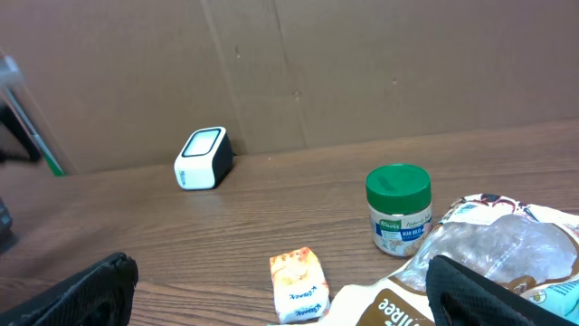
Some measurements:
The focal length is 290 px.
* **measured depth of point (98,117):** 79.3 centimeters
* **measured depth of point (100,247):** 48.3 centimeters
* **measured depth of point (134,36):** 64.6 centimeters
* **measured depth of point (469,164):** 45.5 centimeters
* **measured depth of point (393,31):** 51.1 centimeters
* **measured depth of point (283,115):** 63.6 centimeters
